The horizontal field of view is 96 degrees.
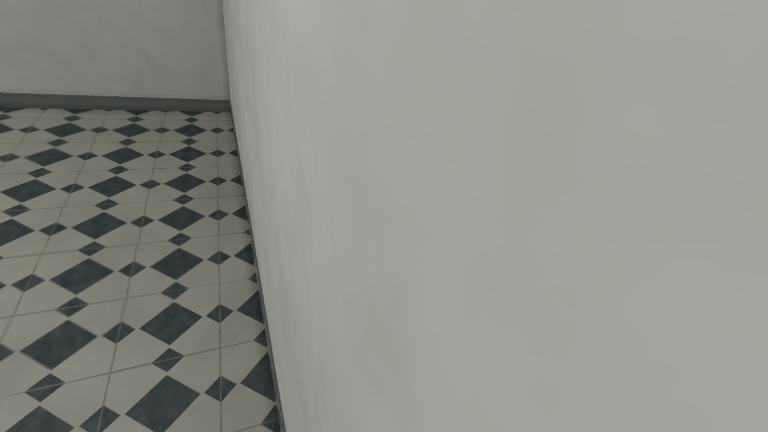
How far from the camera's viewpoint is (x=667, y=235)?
0.075 metres

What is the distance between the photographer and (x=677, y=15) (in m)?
0.070

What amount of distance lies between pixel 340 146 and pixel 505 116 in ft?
0.591

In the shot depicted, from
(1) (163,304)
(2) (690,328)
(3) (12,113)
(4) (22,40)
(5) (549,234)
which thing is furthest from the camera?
(3) (12,113)

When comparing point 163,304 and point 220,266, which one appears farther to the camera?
point 220,266

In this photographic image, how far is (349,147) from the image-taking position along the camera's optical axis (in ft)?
0.844

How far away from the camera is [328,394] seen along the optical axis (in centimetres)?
41.1

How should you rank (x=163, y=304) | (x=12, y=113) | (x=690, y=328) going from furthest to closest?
1. (x=12, y=113)
2. (x=163, y=304)
3. (x=690, y=328)

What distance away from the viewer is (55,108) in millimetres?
2132

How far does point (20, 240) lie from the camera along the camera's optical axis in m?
1.394

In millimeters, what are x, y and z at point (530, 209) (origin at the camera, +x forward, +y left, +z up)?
(108, -46, 2)

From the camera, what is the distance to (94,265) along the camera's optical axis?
1.374 m

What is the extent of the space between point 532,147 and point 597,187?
2.4 centimetres

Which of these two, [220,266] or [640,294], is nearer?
[640,294]

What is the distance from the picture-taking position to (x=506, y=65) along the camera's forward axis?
0.111 meters

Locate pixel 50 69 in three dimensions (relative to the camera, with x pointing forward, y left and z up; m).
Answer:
(2.010, 1.929, 0.847)

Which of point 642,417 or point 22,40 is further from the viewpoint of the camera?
point 22,40

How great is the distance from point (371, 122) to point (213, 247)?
1556 mm

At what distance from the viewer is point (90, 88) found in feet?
7.015

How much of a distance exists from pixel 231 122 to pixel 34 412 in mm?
1882

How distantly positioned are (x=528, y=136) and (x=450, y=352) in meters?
0.102

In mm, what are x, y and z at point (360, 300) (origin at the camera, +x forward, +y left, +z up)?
(269, 18, -65)

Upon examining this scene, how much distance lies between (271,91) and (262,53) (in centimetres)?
11.5
